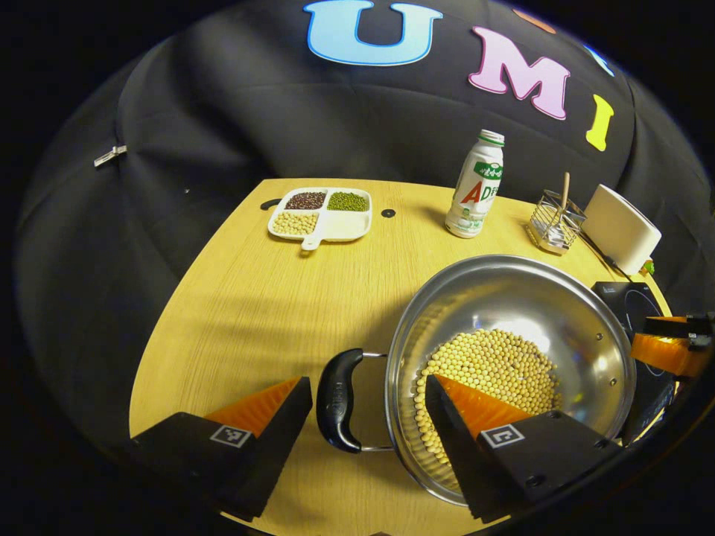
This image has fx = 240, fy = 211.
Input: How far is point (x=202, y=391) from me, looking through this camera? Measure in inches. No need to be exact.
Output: 7 inches
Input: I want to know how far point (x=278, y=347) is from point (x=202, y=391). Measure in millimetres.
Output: 102 millimetres
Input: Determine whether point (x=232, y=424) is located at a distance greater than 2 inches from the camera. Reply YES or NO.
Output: YES
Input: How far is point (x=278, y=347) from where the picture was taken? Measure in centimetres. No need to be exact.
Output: 22 centimetres
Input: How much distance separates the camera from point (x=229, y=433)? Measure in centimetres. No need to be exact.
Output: 6 centimetres
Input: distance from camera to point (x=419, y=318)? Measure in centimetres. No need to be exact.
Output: 19 centimetres
